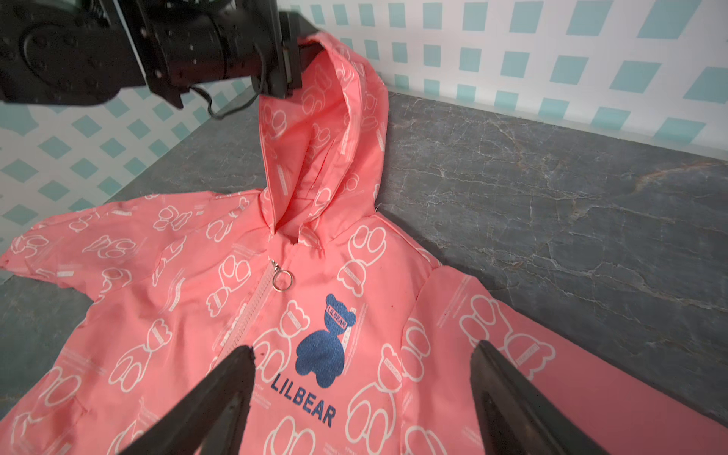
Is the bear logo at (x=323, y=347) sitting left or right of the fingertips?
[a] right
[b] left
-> b
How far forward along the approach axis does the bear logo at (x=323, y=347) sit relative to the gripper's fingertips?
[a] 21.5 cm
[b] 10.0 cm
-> b
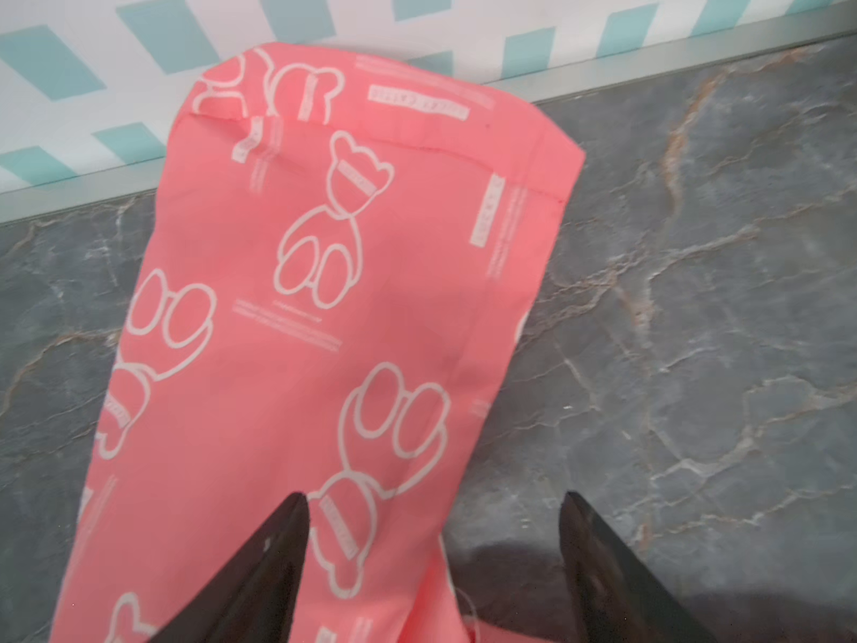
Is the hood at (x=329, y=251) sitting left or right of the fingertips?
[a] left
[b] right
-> a
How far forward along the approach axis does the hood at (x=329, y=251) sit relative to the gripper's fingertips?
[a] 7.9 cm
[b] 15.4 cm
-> a
